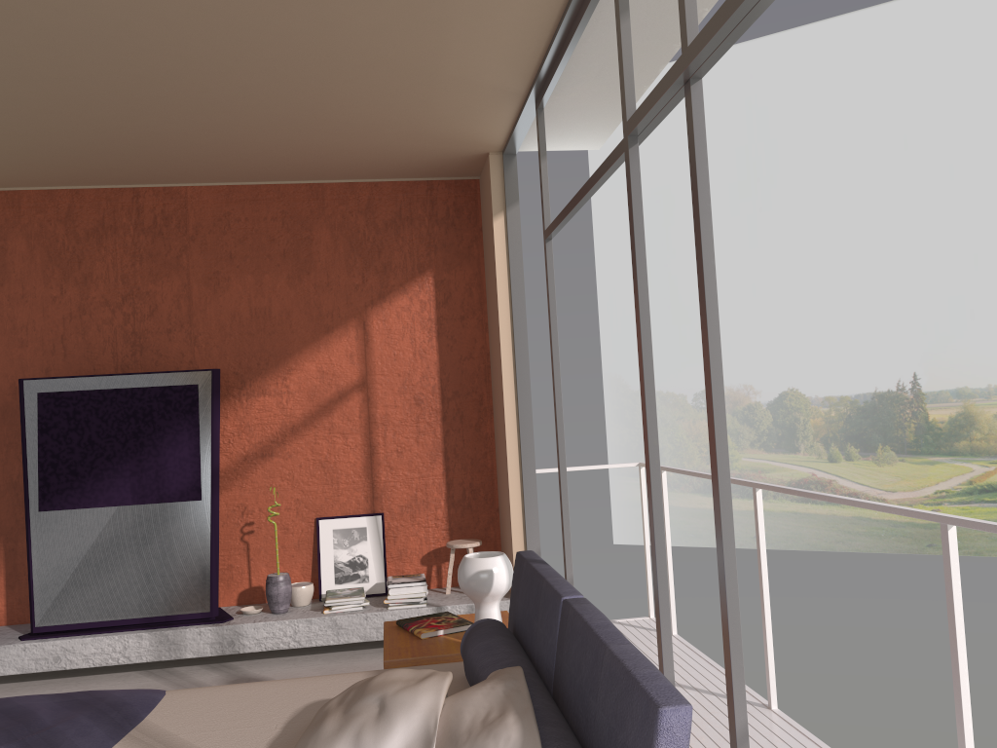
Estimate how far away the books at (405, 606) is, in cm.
560.5
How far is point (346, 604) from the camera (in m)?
5.580
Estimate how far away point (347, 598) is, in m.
5.563
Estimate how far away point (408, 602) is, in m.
5.603
